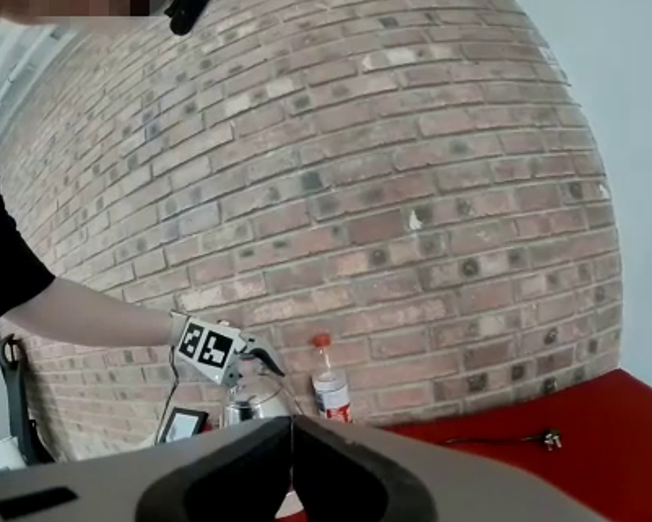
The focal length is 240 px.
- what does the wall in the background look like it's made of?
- brick
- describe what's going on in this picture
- someone in a black top is reaching in from the left, with a white device with black and white square markers at their hand, next to a shiny kettle. a clear bottle with a red cap stands beside it, and a cable with a plug lies on a red surface to the right. the dark gripper jaws are in the foreground, and a wall fills most of the background.
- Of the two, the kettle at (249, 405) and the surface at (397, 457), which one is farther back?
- the kettle at (249, 405)
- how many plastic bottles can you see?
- just one
